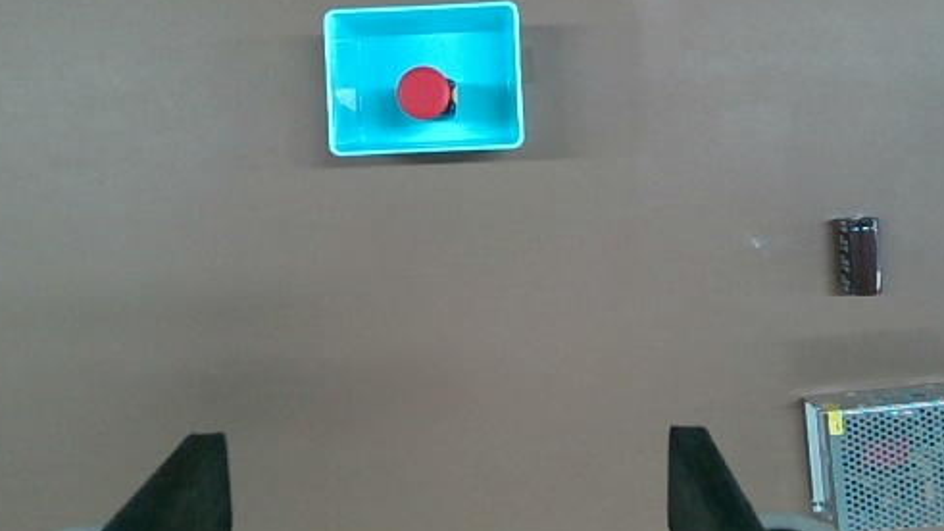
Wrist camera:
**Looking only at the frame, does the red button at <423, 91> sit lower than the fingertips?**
no

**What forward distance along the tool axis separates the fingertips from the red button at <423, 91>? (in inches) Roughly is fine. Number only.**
15

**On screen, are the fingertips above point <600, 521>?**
yes

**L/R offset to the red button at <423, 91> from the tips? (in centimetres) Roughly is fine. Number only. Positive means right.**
-5

